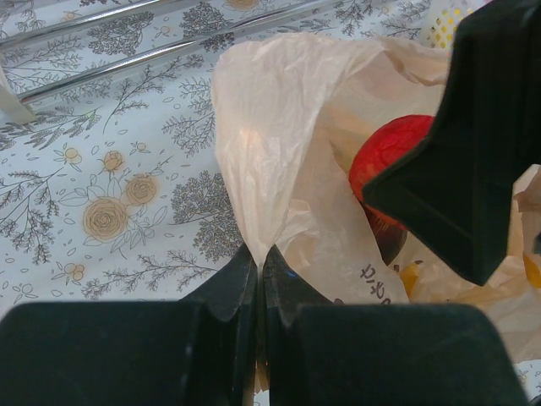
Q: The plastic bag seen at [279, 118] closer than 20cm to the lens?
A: yes
